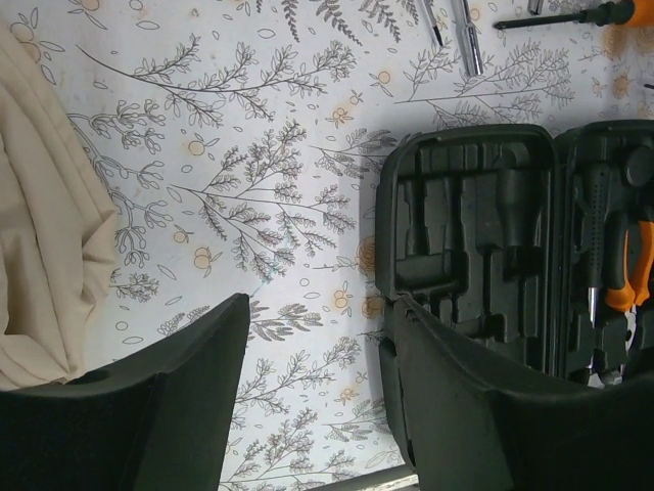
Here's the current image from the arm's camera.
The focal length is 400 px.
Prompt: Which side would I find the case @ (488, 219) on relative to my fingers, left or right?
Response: right

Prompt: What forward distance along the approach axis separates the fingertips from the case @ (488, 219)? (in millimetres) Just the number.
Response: 127

